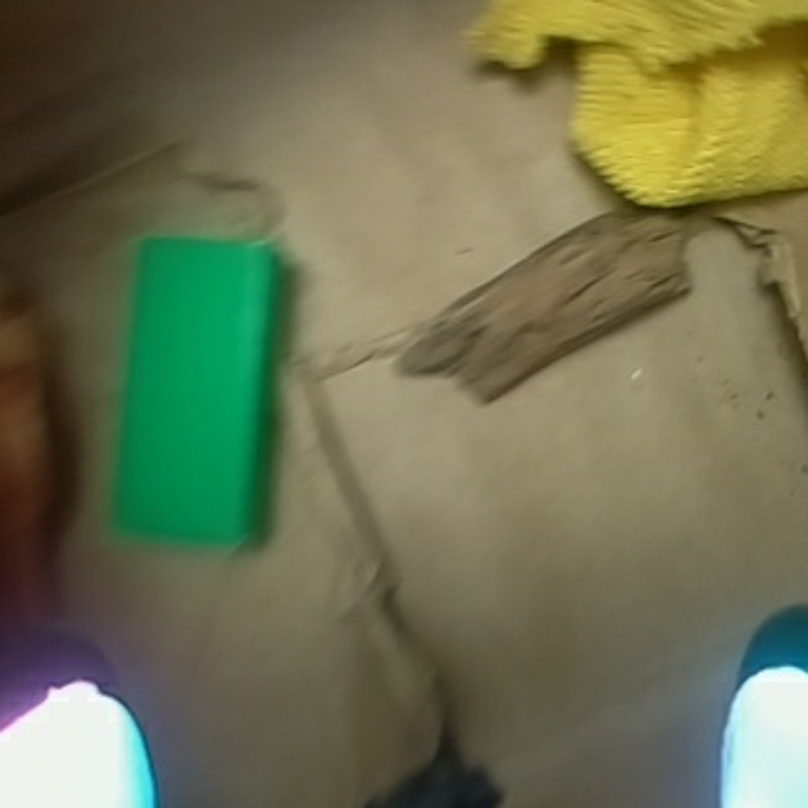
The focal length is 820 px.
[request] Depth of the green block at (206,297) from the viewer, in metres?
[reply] 0.162 metres.
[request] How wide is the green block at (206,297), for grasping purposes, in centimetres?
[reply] 2.9 centimetres.
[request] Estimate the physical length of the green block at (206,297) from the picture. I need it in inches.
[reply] 2.4 inches.
